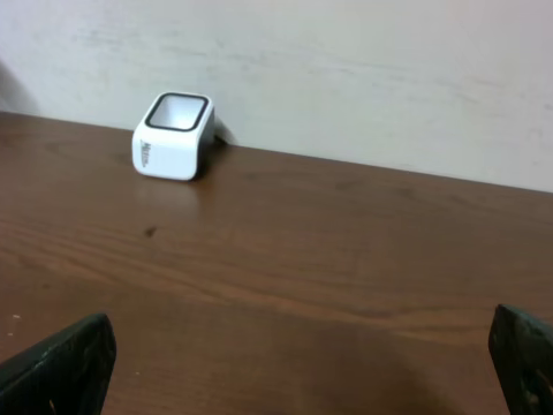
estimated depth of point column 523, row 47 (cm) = 47.6
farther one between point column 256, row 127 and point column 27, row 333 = point column 256, row 127
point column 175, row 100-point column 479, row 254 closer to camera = point column 479, row 254
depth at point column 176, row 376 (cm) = 26.3
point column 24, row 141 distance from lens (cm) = 58.5
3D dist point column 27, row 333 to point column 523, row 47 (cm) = 62.9
